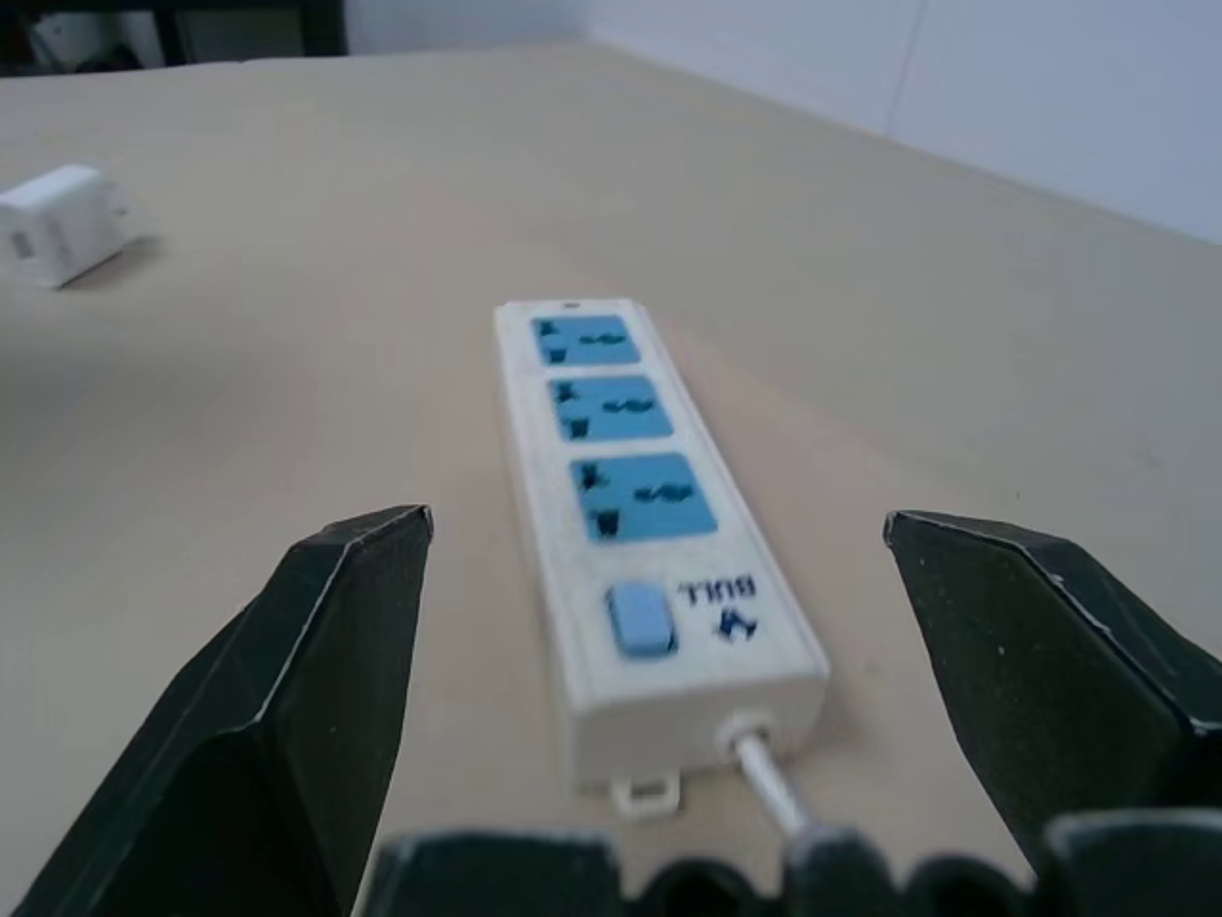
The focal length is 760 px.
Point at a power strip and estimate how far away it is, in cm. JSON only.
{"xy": [638, 514], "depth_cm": 18.8}
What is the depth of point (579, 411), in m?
0.22
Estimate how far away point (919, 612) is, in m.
0.10
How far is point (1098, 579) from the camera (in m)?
0.07
